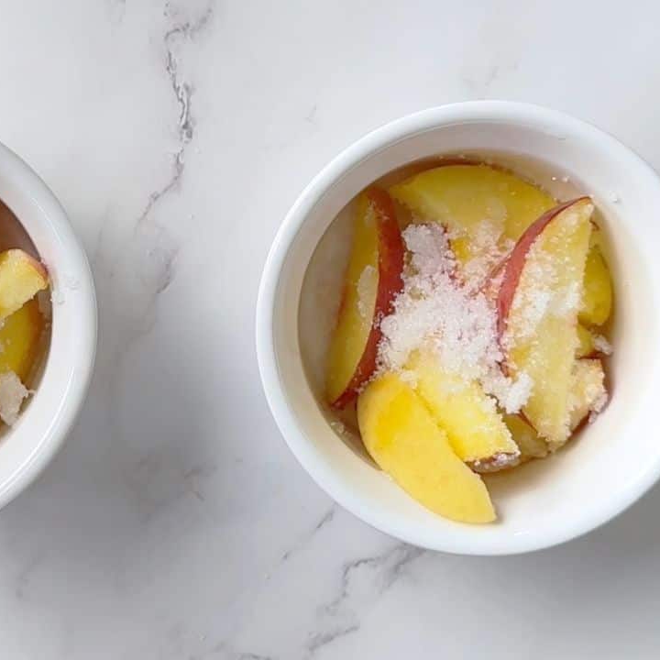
the fruit dessert in dish at [467, 330] how wide
Around 3 inches.
What distance is the fruit dessert in dish at [467, 330] from the camera at?
Around 14 inches.
